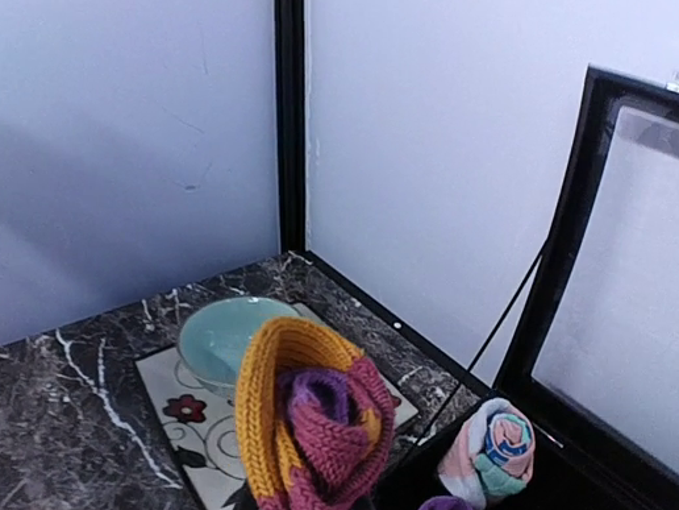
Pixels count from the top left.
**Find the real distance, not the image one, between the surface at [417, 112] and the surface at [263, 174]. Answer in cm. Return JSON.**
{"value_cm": 28.0}

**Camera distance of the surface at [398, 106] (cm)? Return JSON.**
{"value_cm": 44.7}

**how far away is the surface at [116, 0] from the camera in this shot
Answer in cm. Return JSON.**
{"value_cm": 41.0}

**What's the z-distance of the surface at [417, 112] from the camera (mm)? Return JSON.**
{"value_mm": 427}

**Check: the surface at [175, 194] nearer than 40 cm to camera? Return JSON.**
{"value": false}

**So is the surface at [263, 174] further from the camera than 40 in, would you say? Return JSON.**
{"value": false}

